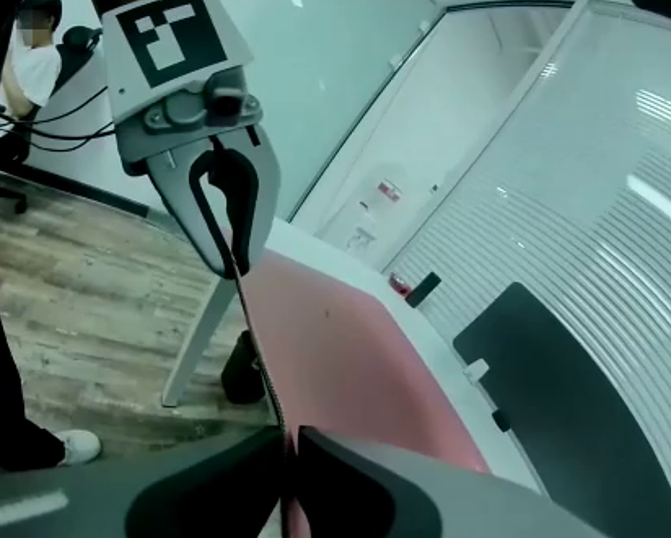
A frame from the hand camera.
<question>is the spot at (285, 93) more distant from the lens than the spot at (209, 101)
Reply YES or NO.</question>
<answer>YES.</answer>
<question>Where along the depth axis is the spot at (447, 232), counting from the camera?</question>
<answer>Around 79.4 centimeters.</answer>
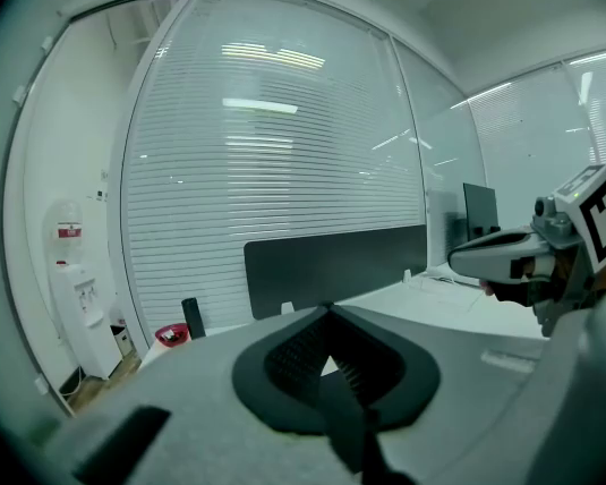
<question>is the spot at (348, 248) more distant from the lens than the spot at (233, 184)
Reply YES or NO.</question>
<answer>YES.</answer>
<question>Where along the depth axis is the spot at (342, 273), counting from the camera?</question>
<answer>Around 56.4 centimeters.</answer>
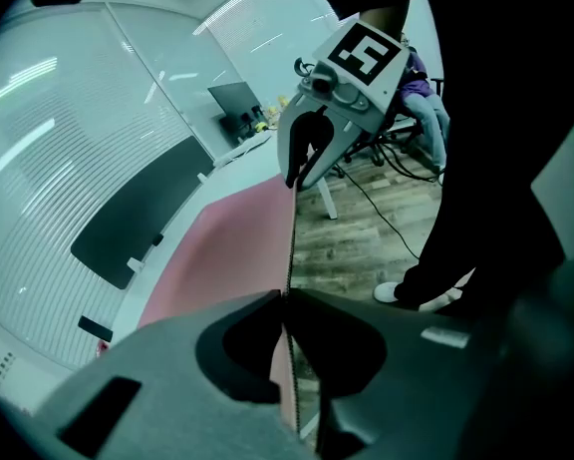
<question>is the spot at (336, 233) more distant from the lens than the spot at (238, 169)
Reply YES or NO.</question>
<answer>YES.</answer>
<question>Where along the depth axis is the spot at (250, 122), counting from the camera?</question>
<answer>Around 99.2 centimeters.</answer>
